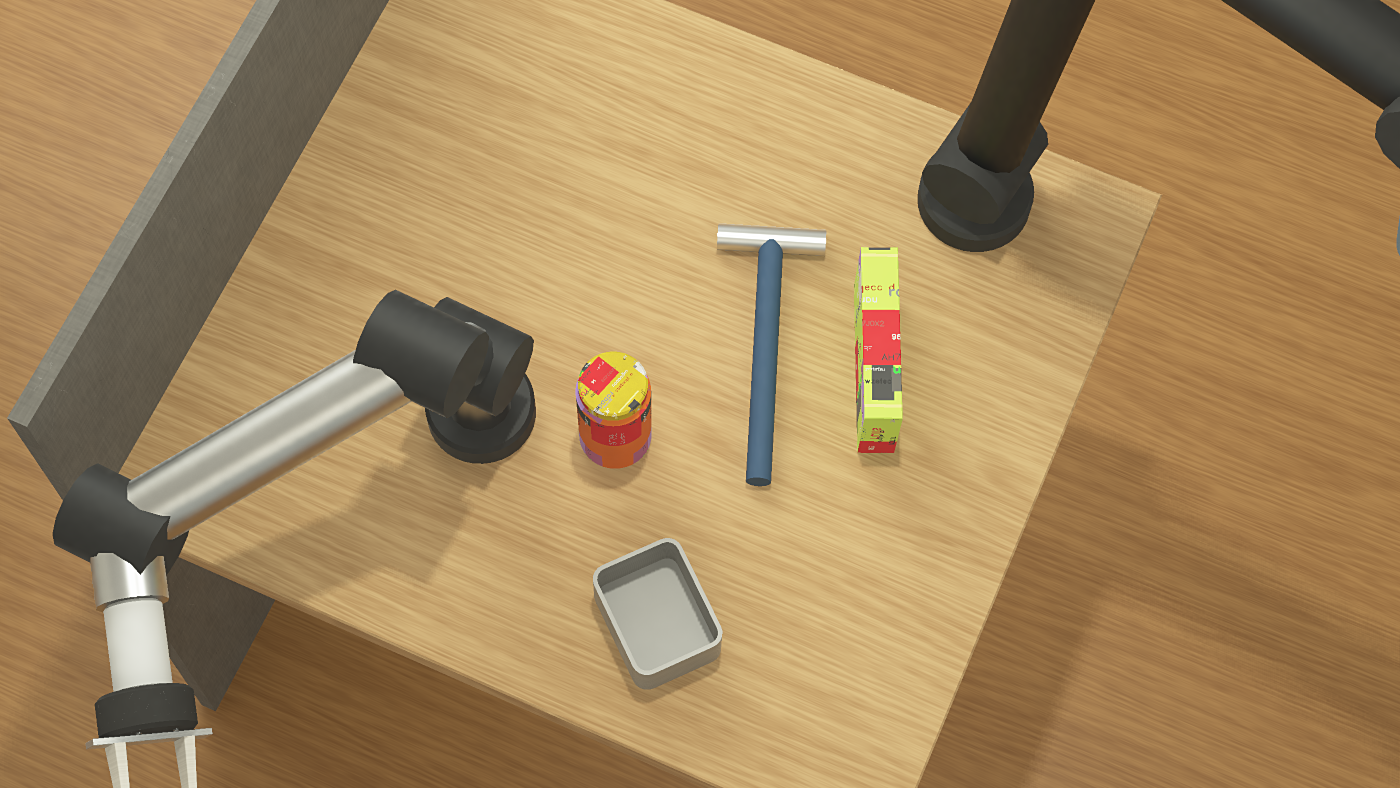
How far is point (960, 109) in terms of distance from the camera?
10.981ft

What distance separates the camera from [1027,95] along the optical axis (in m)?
2.20

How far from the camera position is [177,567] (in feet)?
8.69

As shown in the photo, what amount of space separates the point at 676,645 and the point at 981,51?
1.36 m

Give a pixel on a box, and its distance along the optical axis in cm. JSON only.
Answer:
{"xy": [877, 350], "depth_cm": 232.5}

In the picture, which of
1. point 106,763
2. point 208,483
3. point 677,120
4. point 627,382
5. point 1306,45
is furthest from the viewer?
point 106,763

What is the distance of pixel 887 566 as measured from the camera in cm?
234.0

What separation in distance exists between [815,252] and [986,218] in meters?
0.18

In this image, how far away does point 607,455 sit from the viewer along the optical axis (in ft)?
7.66

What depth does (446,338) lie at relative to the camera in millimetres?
2059

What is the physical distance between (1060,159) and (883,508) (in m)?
0.43

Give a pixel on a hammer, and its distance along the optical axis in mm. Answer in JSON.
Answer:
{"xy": [766, 326], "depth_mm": 2407}

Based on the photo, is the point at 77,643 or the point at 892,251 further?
the point at 77,643

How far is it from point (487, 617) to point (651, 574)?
6.42 inches

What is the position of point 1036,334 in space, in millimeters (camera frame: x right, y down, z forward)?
(340, -60, 2436)

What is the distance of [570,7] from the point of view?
2.57 metres

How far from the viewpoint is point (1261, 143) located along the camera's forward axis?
131.26 inches

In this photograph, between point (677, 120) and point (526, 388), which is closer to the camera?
point (526, 388)

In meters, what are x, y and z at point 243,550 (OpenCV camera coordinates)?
(-0.443, 0.152, 2.336)
